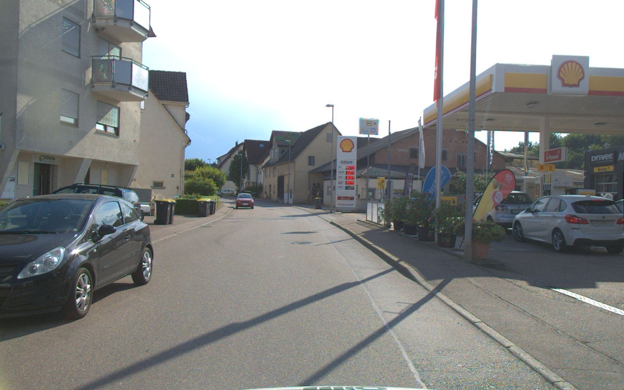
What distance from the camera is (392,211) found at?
18.2 metres

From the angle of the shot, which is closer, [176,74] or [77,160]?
[77,160]

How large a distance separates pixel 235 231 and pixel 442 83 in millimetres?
10400

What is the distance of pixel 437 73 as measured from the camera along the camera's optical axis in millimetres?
14822

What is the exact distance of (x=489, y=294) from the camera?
7889 mm

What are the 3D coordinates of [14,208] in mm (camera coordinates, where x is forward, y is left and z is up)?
(7359, 4238, -220)

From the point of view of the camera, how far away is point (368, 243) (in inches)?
632

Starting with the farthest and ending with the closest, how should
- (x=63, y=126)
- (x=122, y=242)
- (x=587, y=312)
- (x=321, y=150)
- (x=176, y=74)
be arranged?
1. (x=321, y=150)
2. (x=176, y=74)
3. (x=63, y=126)
4. (x=122, y=242)
5. (x=587, y=312)

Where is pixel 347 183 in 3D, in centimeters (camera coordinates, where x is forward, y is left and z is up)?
(4486, -260, 66)

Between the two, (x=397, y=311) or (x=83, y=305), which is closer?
(x=83, y=305)

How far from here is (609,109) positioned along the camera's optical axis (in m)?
20.4

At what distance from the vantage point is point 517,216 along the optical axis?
17.6 metres

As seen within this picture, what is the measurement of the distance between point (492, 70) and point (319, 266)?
32.3 feet

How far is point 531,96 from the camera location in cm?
1836

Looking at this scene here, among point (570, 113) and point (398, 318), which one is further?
point (570, 113)

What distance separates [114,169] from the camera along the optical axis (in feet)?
88.3

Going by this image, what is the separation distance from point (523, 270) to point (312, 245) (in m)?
6.87

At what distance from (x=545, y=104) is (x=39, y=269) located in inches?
726

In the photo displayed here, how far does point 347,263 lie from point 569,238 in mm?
6724

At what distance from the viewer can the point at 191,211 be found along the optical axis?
120 feet

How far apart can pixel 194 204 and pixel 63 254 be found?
30984 mm

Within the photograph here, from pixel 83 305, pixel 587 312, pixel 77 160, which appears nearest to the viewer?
pixel 83 305

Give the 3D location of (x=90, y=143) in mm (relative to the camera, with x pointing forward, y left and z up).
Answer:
(23102, 9992, 2032)
